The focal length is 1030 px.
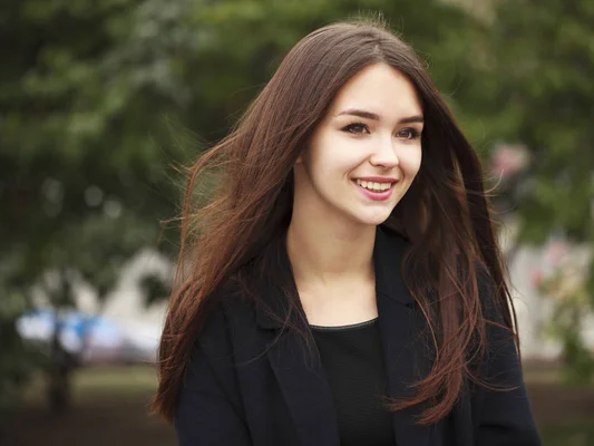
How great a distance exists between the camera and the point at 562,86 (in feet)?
26.2

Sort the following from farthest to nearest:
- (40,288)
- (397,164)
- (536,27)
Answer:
(40,288) → (536,27) → (397,164)

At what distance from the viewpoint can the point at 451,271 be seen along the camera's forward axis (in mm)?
2618

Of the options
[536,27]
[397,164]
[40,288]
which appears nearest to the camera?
[397,164]

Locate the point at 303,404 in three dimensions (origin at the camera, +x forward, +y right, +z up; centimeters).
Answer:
(240, 2, -42)

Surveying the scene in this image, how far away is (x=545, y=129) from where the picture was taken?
8.35 metres

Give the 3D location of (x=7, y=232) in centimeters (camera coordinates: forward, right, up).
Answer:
(980, -276, -9)

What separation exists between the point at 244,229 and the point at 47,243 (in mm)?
6922

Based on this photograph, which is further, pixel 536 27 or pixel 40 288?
pixel 40 288

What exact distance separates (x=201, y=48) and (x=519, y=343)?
5762 mm

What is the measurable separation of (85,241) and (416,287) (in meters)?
6.56

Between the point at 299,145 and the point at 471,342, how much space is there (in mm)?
639

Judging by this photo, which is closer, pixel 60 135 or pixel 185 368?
pixel 185 368

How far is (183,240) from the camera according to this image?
2716mm

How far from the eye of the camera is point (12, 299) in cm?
867

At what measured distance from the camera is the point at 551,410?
1355 centimetres

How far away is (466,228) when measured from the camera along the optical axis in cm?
272

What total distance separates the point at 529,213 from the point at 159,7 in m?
3.52

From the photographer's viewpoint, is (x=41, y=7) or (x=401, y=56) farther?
(x=41, y=7)

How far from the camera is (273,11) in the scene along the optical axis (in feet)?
26.0

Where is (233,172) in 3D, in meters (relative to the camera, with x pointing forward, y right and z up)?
(2.65, -0.16, 0.13)

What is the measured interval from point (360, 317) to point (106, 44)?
7055mm

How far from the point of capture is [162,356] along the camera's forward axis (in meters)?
2.56
